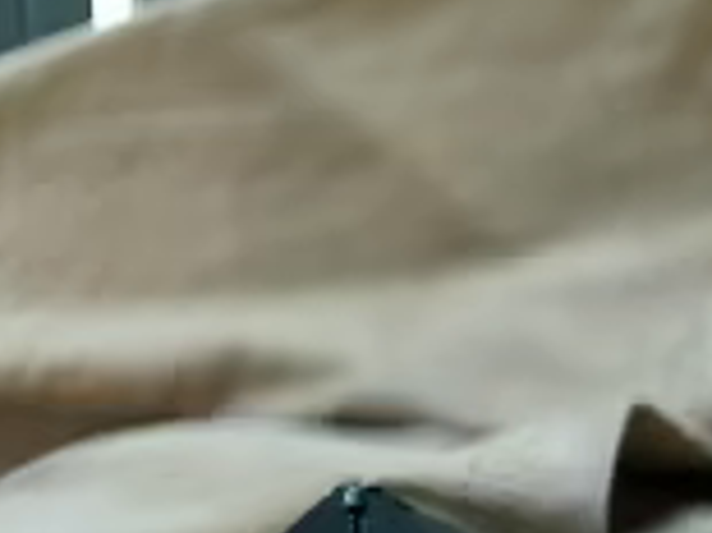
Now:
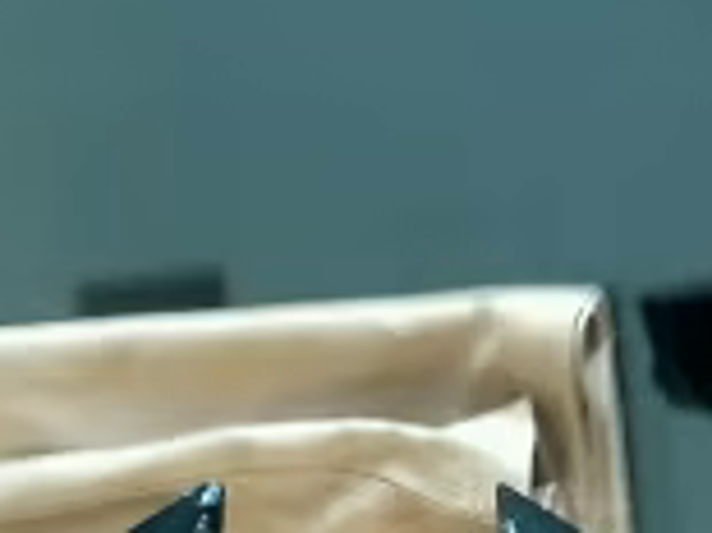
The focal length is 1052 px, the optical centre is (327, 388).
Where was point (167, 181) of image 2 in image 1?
out of view
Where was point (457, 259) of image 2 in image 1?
out of view
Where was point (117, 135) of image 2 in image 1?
out of view
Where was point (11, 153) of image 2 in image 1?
out of view
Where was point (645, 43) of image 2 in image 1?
out of view
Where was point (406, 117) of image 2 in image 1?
out of view
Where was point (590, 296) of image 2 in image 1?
out of view
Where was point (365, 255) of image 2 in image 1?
out of view
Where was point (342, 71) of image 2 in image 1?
out of view
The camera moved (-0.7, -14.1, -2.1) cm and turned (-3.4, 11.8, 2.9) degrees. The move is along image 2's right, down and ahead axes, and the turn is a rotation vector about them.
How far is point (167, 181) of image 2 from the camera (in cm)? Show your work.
Match in image 1: out of view, so can't triangulate
Depth: about 34.1 cm
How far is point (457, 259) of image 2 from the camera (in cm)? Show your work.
Match in image 1: out of view, so can't triangulate
Depth: about 30.5 cm
